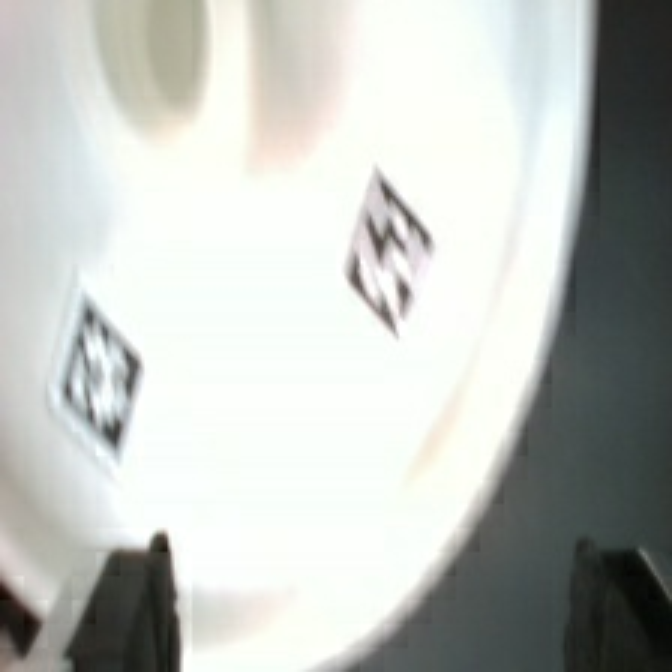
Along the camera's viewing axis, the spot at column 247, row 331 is 13.7 centimetres out.
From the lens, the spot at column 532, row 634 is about 15.0 centimetres away.
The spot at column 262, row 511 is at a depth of 14.5 centimetres.
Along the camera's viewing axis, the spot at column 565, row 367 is 14.0 centimetres out.
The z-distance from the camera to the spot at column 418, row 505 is 14.3 centimetres.
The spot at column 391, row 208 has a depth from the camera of 13.1 centimetres.
